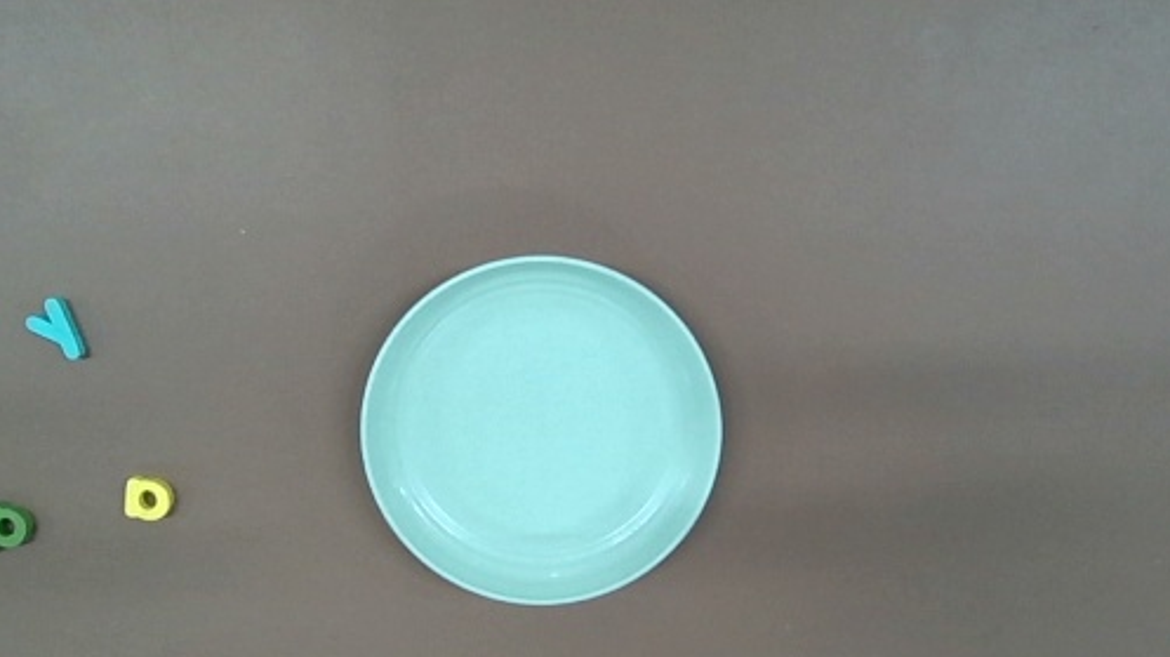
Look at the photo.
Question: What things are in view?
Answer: A pale green plate, a blue Y-shaped piece, a yellow piece with a hole and a green piece with a hole are in view.

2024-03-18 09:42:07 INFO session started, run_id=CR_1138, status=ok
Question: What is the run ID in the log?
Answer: The run ID is CR_1138.

Question: How much is the width of the pale green plate located at (542, 432)? I need it in inches.
Answer: About 7.9 inches.

Question: Work out how far the pale green plate located at (542, 432) is from the camera's viewpoint. I need it in inches.
Answer: About 20.6 inches.

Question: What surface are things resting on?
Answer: They are on a plain, brownish-grey surface.

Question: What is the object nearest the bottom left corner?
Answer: A green ring-shaped piece, partly cut off

